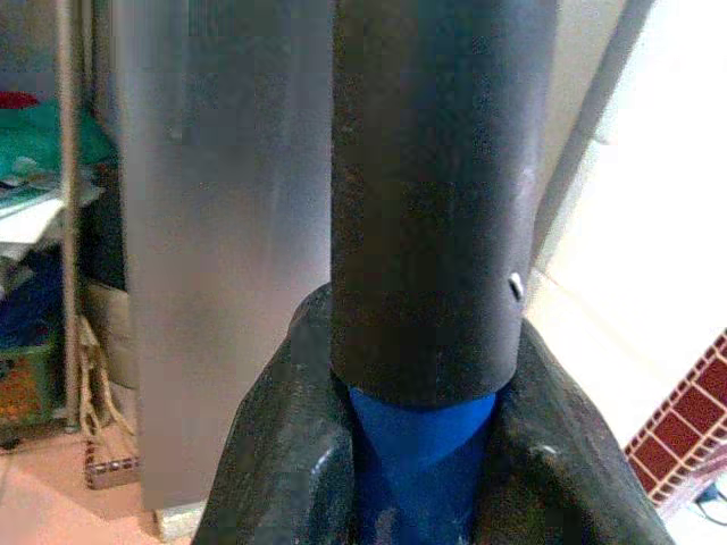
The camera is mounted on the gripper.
Estimate how far from the lens pixel [157, 495] is. (Unit: m) Leave out the unit.
0.732

How far is pixel [645, 296] away from pixel [65, 397], in m? Leave out the unit.
1.000

nearer the camera? pixel [65, 397] or pixel [654, 72]
pixel [654, 72]

What is the true 3D distance from pixel [583, 453] to pixel [654, 72], in m? Leave out the unit.
0.737

Please tell me the depth of pixel [101, 447] as seen from the camera. (Unit: m) Leave out the unit.
0.844

Going by depth from the camera, is pixel [583, 453] the nearer one relative to pixel [645, 296]? Write 1 for yes and 0 for no.
1

What is the Euclidean distance between pixel [634, 157] and pixel [157, 495], in m? Leave out the unit.
0.885

